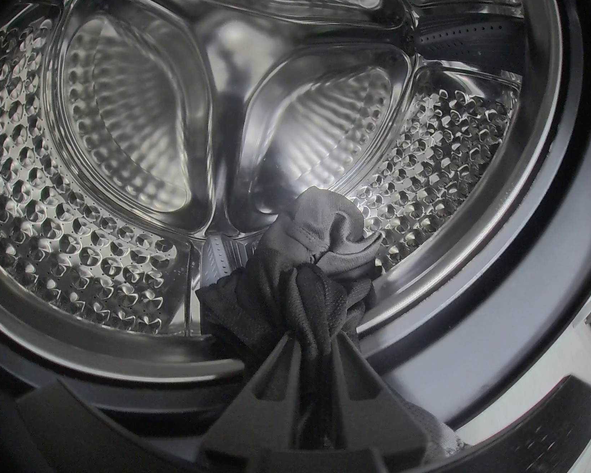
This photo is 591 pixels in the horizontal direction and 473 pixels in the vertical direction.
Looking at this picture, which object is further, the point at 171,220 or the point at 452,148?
the point at 171,220

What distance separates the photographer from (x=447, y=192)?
0.183 metres

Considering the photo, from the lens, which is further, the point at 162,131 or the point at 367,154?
the point at 367,154

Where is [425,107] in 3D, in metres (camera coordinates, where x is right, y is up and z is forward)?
(0.186, 0.189, 0.196)

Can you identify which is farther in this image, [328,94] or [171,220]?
[171,220]

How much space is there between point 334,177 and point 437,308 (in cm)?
26.0

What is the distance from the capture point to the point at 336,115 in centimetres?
23.1

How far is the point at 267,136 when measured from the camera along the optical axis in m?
0.213

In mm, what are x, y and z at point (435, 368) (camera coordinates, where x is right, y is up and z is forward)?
(72, -71, 69)

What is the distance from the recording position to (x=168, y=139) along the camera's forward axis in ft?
0.595

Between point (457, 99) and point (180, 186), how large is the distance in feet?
1.272

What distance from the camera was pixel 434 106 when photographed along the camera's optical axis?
0.602ft

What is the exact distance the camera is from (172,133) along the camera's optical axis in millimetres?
176

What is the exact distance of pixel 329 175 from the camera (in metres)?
0.299

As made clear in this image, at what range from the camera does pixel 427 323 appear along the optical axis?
8.7cm

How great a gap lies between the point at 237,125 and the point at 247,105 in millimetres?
26

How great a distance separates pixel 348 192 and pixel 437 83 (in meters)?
0.225

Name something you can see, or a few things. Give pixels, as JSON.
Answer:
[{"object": "dark garment", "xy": [312, 259]}, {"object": "door seal", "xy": [582, 195]}, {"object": "steel drum", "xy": [133, 124]}]
